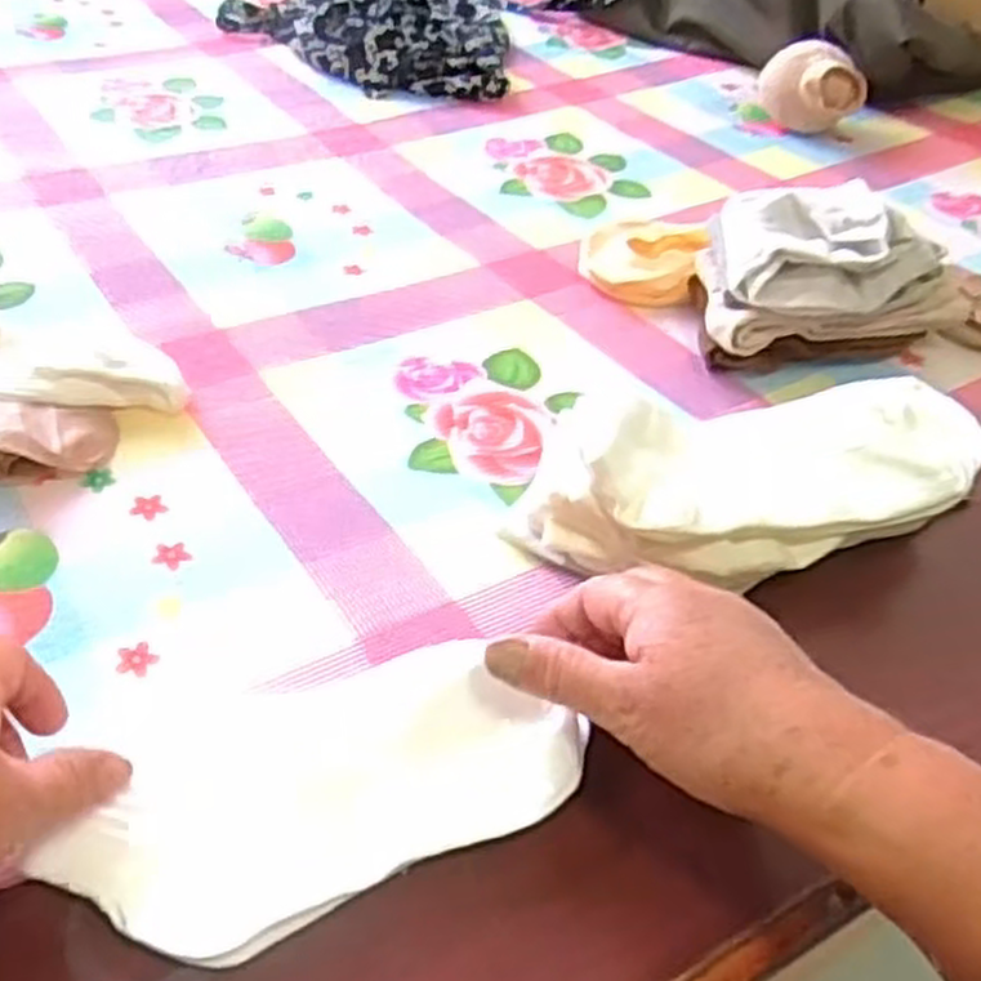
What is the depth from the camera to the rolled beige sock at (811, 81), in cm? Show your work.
Edges: (768, 115), (851, 58)
Actual size across the line of sight ≈ 8.6 cm
Size in the image = √((851 − 768)² + (115 − 58)²) = 101 px
Focal length ≈ 1010 px
Distance = focal length × actual size ÷ size in the image = 1010 × 8.6 ÷ 101 = 86.0 cm
